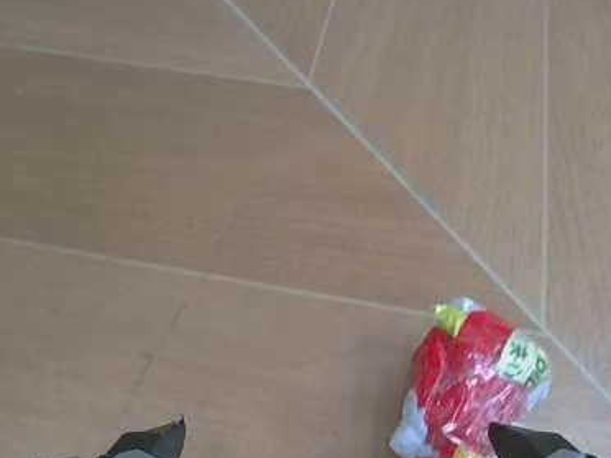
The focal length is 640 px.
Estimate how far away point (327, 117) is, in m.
0.370
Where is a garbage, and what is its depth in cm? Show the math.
Location: (468, 389)
Edge pixels: (411, 368), (514, 422)
Span in the image = √((514 - 411)² + (422 - 368)²) = 116 px
Actual span ≈ 4.3 cm
Depth = focal length × actual span / span in the image = 640 × 4.3 / 116 = 23.7 cm
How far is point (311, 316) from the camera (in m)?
0.302
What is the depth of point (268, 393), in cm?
28.2
